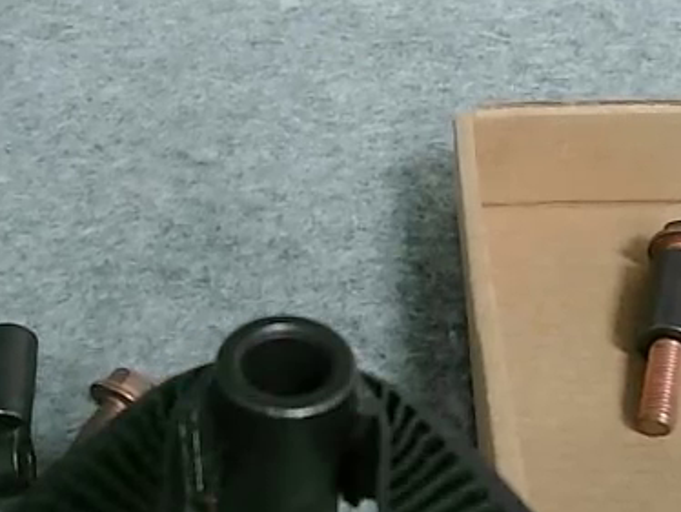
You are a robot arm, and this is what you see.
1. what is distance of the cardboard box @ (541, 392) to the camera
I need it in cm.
It's 23.8 cm away.
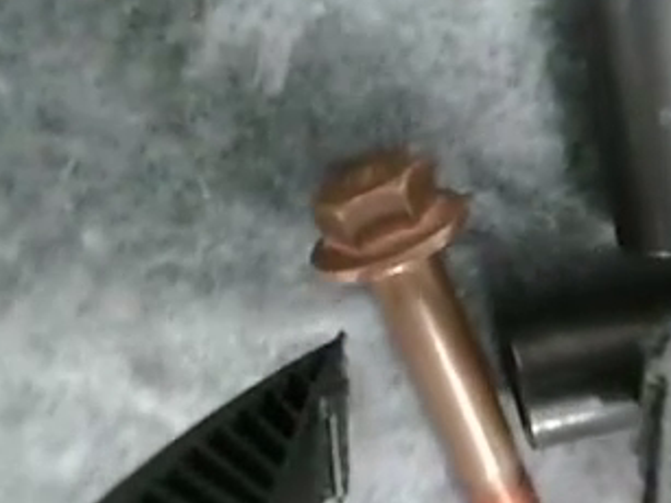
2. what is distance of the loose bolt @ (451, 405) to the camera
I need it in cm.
It's 11.3 cm away.
